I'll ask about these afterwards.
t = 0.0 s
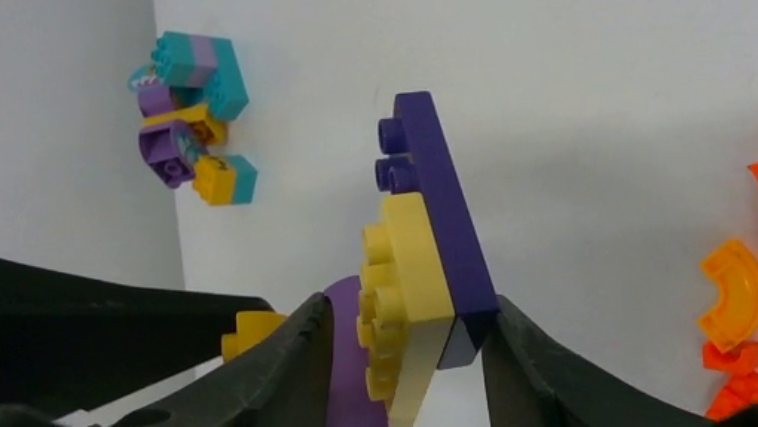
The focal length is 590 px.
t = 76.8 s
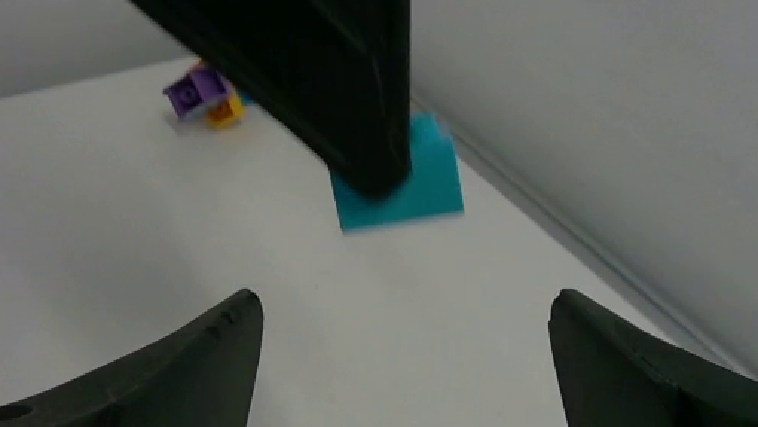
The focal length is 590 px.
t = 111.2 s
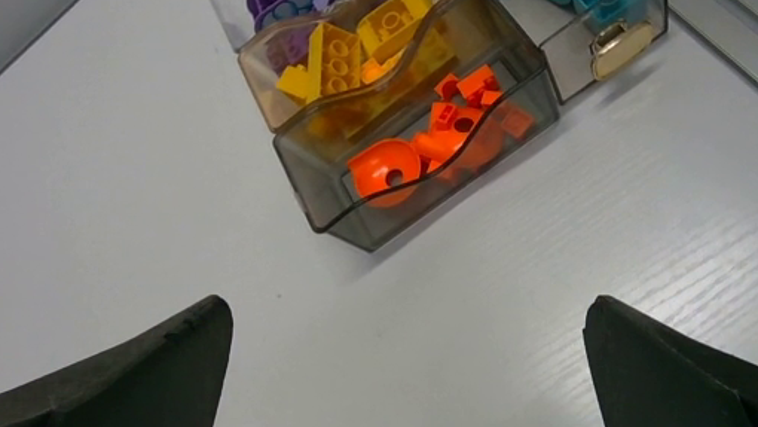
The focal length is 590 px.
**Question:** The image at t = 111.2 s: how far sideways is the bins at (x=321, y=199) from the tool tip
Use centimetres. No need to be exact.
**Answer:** left 5

